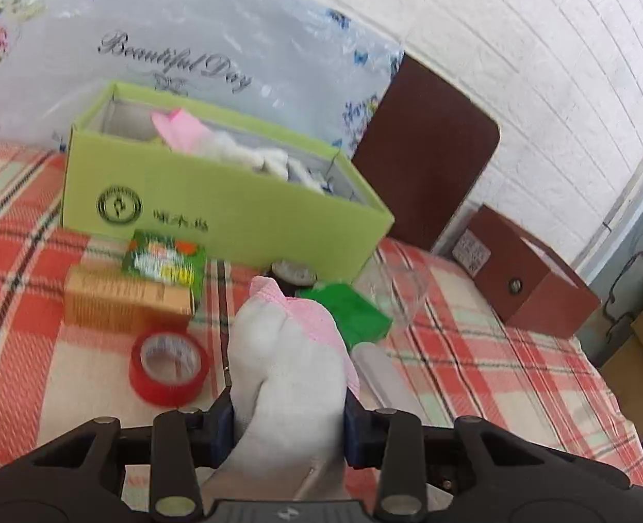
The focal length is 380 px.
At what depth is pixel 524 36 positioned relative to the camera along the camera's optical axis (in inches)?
17.59

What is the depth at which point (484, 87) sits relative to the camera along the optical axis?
48.9 centimetres

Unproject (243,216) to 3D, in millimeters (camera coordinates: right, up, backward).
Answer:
(-61, 36, -300)

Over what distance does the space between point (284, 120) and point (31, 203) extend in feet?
0.939

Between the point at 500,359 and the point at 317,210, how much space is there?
0.314 meters

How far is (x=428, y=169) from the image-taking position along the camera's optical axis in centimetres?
52.2

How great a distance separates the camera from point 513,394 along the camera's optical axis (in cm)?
39.6

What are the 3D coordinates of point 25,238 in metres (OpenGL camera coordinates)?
(-0.221, 0.024, -0.226)

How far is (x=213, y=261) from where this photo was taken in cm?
31.7

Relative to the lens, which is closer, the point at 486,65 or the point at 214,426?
the point at 214,426

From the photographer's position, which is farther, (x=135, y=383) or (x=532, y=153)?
(x=532, y=153)

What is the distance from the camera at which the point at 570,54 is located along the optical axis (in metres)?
0.478

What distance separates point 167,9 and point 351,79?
22.2 cm

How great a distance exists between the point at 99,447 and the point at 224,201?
23.5cm

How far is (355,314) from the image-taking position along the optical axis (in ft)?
1.018

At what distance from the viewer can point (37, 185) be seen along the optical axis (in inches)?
10.98

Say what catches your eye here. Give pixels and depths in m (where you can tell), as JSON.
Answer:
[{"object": "open light-green box", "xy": [216, 205], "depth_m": 0.286}, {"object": "small green printed pack", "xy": [164, 258], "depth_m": 0.262}, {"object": "pink cuff", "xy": [315, 317]}, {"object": "red tape roll", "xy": [169, 364], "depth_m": 0.207}, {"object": "tan box", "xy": [122, 294], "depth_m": 0.205}]
